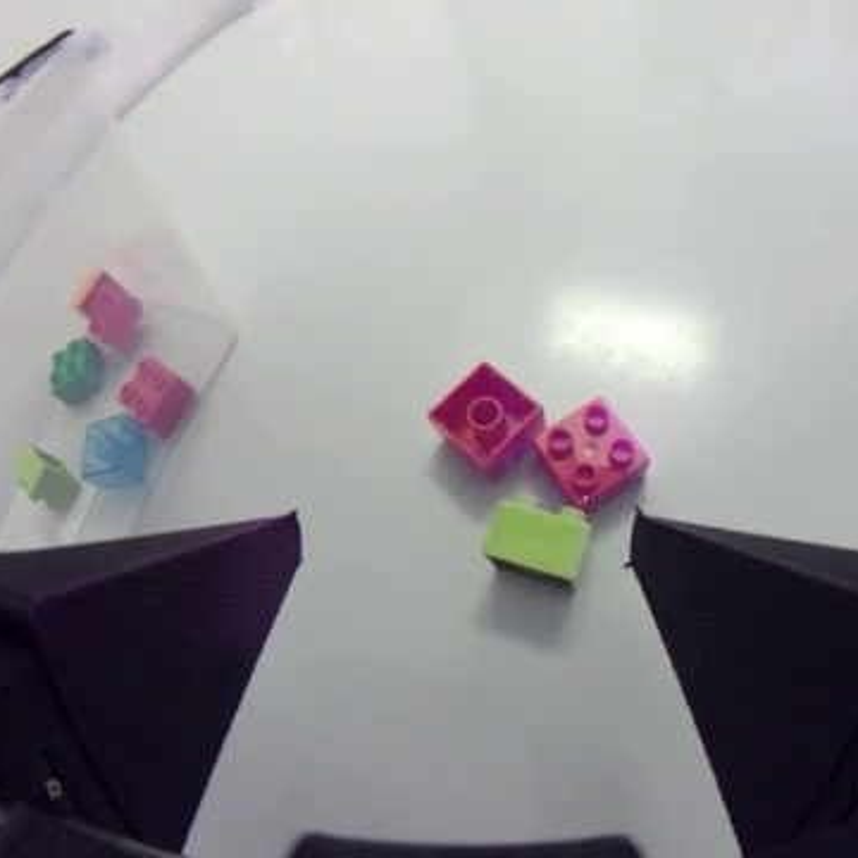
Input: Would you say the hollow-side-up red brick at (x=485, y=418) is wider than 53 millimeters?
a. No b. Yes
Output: a
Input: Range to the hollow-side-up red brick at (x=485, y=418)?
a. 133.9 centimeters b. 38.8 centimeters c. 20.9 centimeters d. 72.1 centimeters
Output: c
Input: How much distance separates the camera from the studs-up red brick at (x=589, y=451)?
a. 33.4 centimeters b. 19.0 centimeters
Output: b
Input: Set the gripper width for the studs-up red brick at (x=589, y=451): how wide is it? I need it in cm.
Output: 3.2 centimeters
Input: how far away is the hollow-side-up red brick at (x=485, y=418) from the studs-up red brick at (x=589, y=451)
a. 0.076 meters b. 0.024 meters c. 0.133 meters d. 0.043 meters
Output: d
